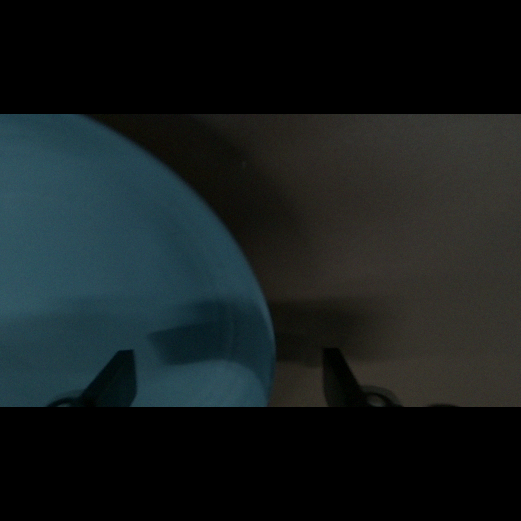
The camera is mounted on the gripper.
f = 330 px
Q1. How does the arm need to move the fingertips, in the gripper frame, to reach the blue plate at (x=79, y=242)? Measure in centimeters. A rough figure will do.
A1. 6 centimetres left, 6 centimetres up, 2 centimetres back.

